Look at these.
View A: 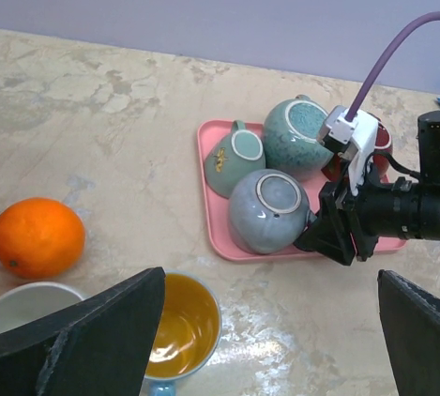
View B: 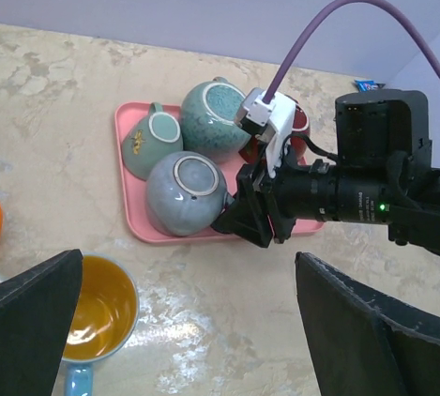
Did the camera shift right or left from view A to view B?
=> right
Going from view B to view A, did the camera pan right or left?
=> left
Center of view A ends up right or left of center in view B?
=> left
